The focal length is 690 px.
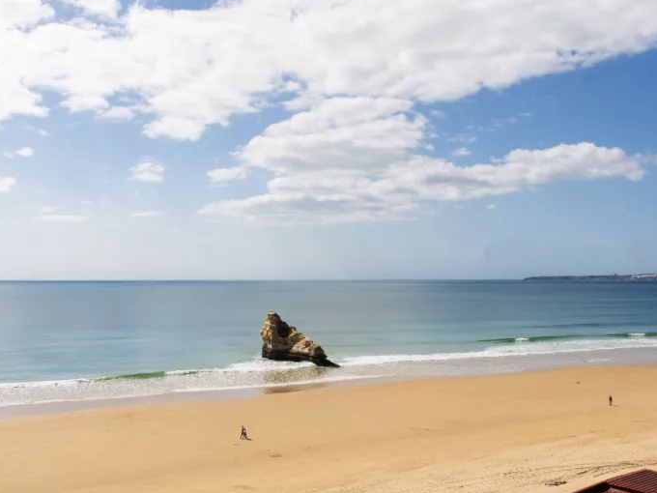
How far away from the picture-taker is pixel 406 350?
207 feet

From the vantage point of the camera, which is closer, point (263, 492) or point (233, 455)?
point (263, 492)

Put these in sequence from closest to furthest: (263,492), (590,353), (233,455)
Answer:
(263,492)
(233,455)
(590,353)

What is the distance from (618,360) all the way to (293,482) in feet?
137

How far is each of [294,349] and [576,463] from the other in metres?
31.4

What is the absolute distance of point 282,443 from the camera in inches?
1075

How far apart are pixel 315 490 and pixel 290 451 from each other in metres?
5.32

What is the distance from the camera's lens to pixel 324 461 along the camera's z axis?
24719 millimetres

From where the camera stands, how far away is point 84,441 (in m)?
25.9

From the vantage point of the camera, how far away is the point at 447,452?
2665cm

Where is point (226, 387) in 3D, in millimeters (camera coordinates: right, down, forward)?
(-6553, 8864, 41483)

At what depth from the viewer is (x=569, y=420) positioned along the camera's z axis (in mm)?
33373

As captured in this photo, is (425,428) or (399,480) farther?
(425,428)

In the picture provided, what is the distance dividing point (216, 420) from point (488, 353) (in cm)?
3419

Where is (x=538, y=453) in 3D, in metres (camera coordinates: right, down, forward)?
(7.27, 7.69, 26.54)

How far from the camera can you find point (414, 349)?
210ft

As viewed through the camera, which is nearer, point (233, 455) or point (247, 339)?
point (233, 455)

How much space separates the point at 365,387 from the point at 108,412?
52.9 ft

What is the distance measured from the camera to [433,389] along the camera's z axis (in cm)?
4083

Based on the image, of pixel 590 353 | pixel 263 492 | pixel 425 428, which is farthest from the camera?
pixel 590 353

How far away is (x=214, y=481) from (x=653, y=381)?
108 ft

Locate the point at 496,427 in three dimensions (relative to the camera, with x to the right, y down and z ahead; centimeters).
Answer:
(692, 811, 3161)

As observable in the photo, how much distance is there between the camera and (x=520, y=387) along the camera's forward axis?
139 ft
